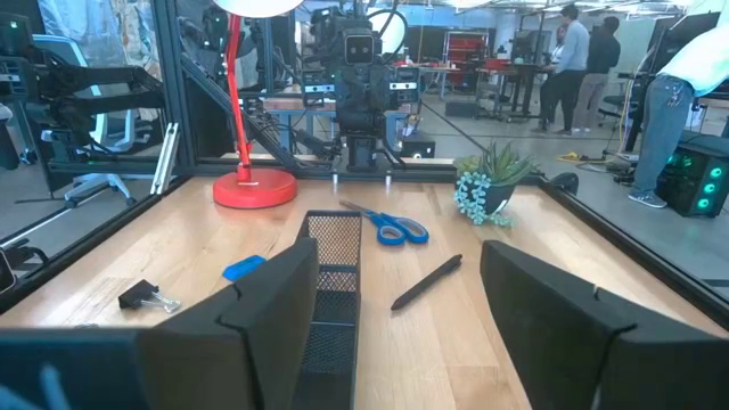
sensor-to-black pen distance: 44.8 cm.
the black binder clip left/right from fingers: Left by 23.7 cm.
up/down move to align with the black binder clip (tool frame): Down by 16.3 cm.
